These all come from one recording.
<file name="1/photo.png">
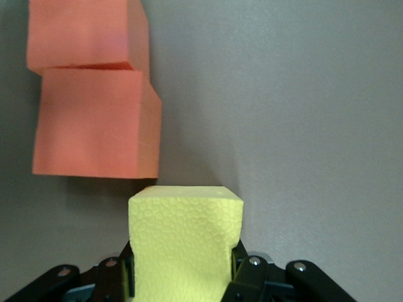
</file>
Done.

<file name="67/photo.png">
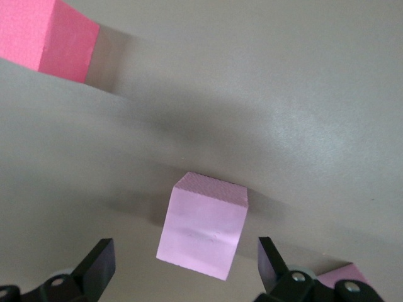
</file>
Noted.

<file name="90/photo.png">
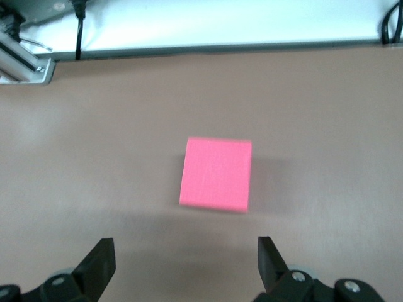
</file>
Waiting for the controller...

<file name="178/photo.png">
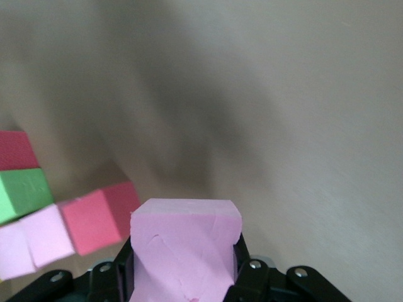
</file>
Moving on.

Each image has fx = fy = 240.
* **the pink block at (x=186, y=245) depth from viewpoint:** 0.130 m
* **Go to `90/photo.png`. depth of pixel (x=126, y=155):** 0.301 m
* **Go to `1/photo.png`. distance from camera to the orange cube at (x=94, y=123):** 0.135 m
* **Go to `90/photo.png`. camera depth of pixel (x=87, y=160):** 0.309 m
